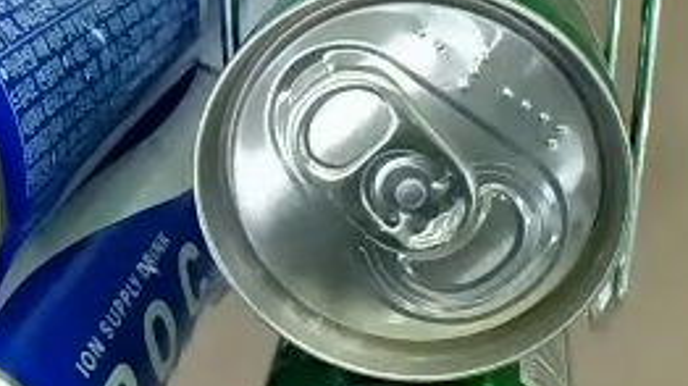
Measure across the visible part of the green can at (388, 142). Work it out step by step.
Actual size ≈ 4.9 cm
Edge pixels: (200, 207), (605, 69)
Size in the image = √((605 − 200)² + (207 − 69)²) = 428 px
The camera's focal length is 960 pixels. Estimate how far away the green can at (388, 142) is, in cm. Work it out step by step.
Distance from the camera = focal length × actual size ÷ size in the image = 960 × 4.9 ÷ 428 = 11.0 cm
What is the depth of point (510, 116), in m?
0.106
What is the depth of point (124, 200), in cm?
17.4
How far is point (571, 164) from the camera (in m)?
0.108
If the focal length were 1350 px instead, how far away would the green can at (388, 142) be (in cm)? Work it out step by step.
Distance from the camera = focal length × actual size ÷ size in the image = 1350 × 4.9 ÷ 428 = 15.5 cm
